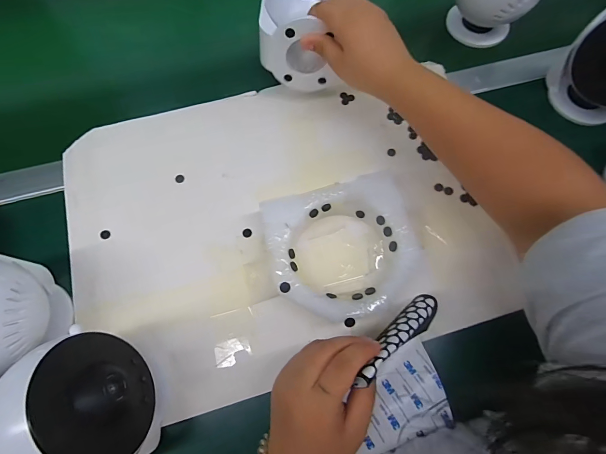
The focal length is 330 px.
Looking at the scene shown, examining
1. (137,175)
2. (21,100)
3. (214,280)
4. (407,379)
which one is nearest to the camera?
(407,379)

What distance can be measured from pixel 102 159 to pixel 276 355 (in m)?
0.309

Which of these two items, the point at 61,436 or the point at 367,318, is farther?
the point at 367,318

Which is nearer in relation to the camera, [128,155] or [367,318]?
[367,318]

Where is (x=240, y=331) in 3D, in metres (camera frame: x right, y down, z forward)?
(-0.064, 0.106, 0.330)

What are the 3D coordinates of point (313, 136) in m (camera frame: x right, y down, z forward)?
(0.014, -0.114, 0.410)

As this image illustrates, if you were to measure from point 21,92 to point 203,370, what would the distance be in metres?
1.289

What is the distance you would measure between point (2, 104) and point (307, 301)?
1341 millimetres

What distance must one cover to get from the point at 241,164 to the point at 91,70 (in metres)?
1.147

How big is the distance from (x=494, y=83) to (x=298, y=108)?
32.9cm

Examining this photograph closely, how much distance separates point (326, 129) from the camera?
1.359 ft

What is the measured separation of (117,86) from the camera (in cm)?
123.6

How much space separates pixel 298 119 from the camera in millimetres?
414

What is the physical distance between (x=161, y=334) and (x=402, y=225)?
0.873ft

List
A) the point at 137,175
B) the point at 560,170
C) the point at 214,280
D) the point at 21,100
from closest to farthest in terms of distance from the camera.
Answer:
the point at 560,170
the point at 214,280
the point at 137,175
the point at 21,100

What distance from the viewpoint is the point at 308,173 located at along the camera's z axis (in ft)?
1.285

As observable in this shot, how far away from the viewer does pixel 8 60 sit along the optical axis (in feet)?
3.371

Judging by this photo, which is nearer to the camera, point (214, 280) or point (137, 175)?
point (214, 280)

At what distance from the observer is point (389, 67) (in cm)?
31.6

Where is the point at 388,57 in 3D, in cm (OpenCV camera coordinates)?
(8.2, -16.3, 31.3)

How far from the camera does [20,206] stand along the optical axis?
15.75 inches

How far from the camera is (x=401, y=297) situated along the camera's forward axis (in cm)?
32.0

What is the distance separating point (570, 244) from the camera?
9.22 inches
